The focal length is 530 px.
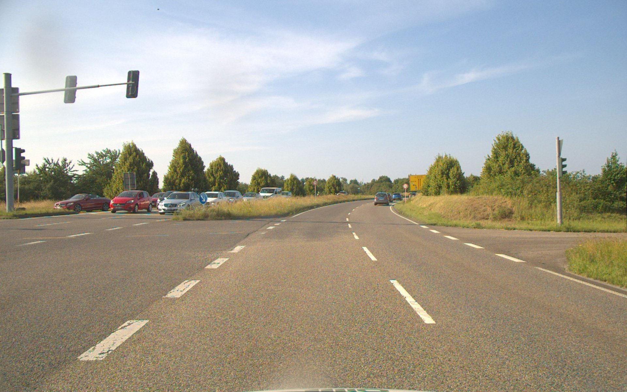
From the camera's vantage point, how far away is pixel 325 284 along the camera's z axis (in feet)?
29.5

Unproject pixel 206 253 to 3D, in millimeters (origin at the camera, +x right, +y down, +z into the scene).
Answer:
(-2753, 1438, 12992)

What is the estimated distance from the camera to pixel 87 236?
57.9 feet

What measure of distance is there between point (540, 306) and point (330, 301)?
2965mm

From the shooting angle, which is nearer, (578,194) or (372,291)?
(372,291)

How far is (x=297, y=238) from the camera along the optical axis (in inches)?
700

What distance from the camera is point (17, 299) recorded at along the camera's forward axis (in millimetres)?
7308

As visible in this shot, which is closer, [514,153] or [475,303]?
[475,303]

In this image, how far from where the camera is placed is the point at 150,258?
1208cm

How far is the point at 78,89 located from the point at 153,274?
21.7 m

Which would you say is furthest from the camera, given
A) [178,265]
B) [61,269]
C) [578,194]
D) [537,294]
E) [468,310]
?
[578,194]

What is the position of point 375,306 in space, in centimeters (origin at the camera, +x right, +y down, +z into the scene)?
(77, 147, 716)

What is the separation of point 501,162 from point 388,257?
35.0 metres

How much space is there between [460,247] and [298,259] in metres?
6.03

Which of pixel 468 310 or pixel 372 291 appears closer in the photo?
pixel 468 310

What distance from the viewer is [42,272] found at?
32.4ft

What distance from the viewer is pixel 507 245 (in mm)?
16667

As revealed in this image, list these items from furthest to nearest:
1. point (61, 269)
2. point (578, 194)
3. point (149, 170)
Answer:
1. point (149, 170)
2. point (578, 194)
3. point (61, 269)

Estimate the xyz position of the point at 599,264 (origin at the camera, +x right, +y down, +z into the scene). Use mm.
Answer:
(5852, 1420, 10995)

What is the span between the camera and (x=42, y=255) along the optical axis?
1257cm

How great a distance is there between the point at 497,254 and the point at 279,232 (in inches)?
356

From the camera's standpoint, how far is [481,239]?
18.6m

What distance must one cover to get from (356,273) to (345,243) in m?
6.09
